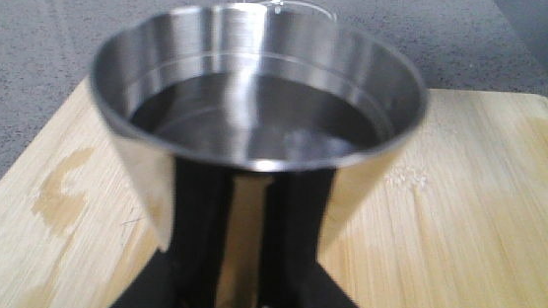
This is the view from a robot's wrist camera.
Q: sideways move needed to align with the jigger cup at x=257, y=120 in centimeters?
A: 0.5 cm right.
